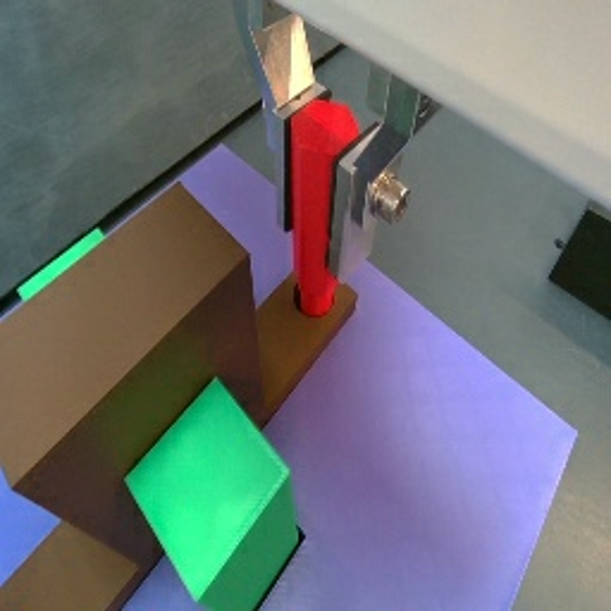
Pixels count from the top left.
<question>Pixel 476,304 — depth?
Options: 25.2 cm | 94.1 cm | 48.7 cm</question>
<answer>25.2 cm</answer>
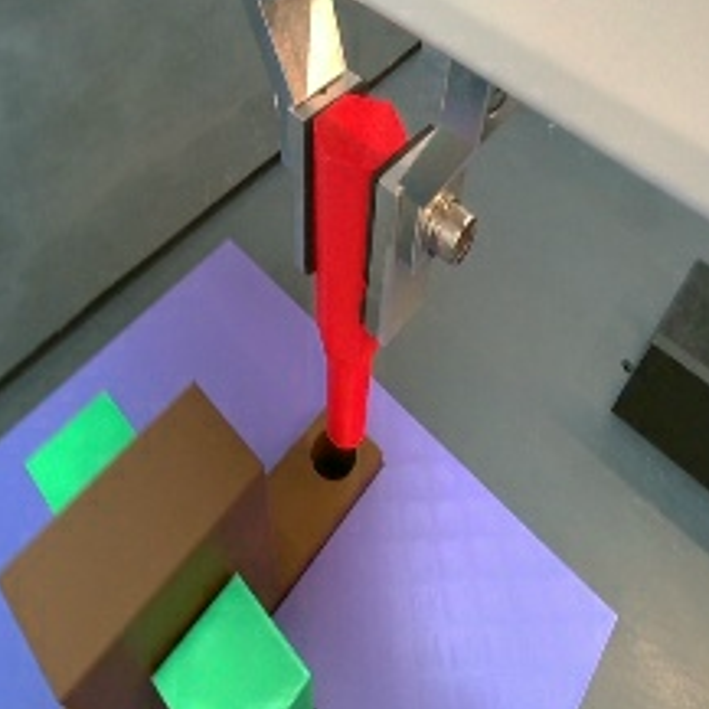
<question>Pixel 370,442 — depth?
Options: 12.4 cm | 22.0 cm</question>
<answer>22.0 cm</answer>
